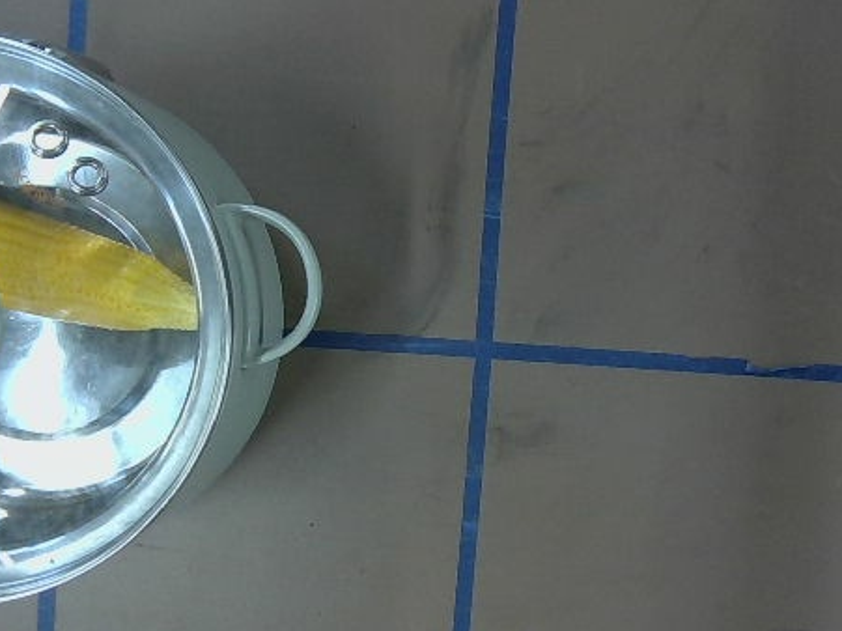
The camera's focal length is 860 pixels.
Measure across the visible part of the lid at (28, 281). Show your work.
Physical span ≈ 23.3 cm
Opposite edges: (28, 43), (28, 592)
Span in the image = 592 - 43 = 549 px
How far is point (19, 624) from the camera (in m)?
0.51
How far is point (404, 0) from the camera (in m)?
0.49
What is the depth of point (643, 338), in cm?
50.3
